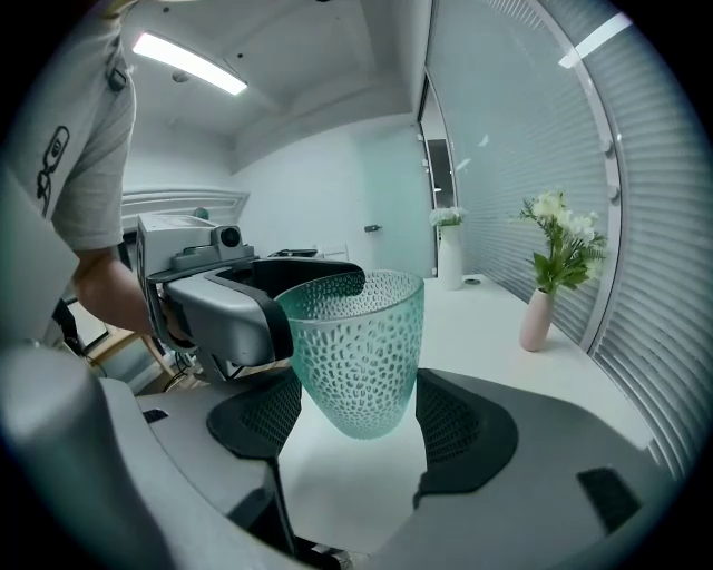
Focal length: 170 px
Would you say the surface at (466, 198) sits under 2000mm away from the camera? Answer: Yes
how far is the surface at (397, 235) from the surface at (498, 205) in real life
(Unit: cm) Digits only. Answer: 162.6
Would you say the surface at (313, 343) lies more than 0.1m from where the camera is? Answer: No
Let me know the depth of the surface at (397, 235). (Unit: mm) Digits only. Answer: 2164
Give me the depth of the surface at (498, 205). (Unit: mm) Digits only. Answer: 572
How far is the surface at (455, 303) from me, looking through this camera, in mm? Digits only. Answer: 499
